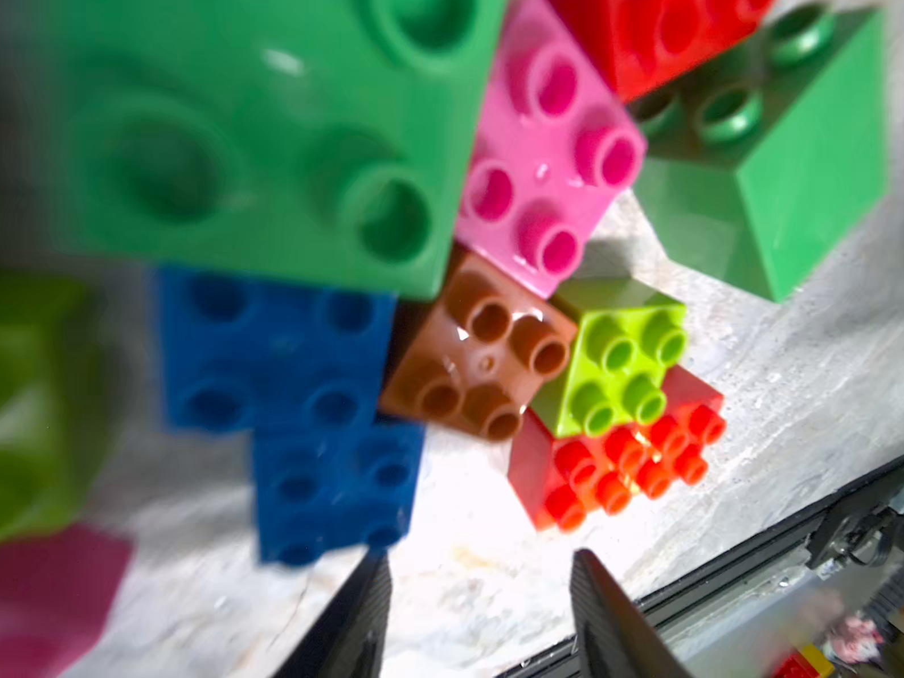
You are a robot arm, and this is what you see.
Is it untrue that the pink toy at pixel <561, 145> is not left of the lego at pixel <762, 178>?

Yes

Someone faces the lens and wants the lego at pixel <762, 178>. Starting from the pink toy at pixel <561, 145>, which way should they reach, their right or left?

Left

